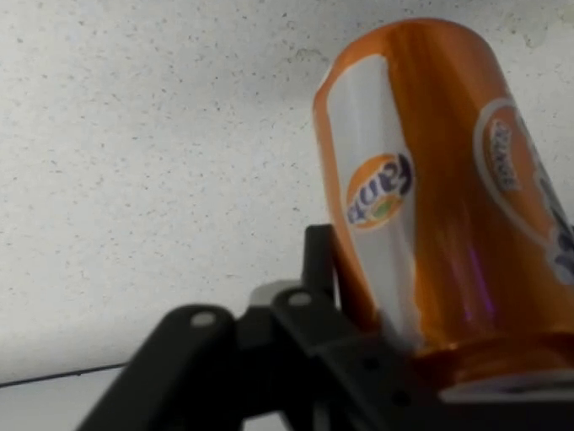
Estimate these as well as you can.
If you measured from the camera, would point (43, 353) or point (544, 425) be closer? Tell me briefly. Answer: Point (544, 425) is closer.
What's the camera depth reading for the orange can located at (438, 171)? Tell me briefly. Answer: 137 millimetres.
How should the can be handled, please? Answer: Please grip it gently around its sides so the thin metal doesn't dent.
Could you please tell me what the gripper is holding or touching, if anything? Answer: A drink can.
How far does the camera sit from point (388, 60)? Tell me briefly. Answer: Estimated at 158 millimetres.
Which is nearer in depth, point (205, 9) or point (401, 263)? Tell me briefly. Answer: Closer: point (401, 263)
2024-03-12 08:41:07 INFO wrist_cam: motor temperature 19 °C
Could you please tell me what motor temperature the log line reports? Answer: 19 °C.
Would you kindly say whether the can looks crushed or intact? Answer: It looks intact.
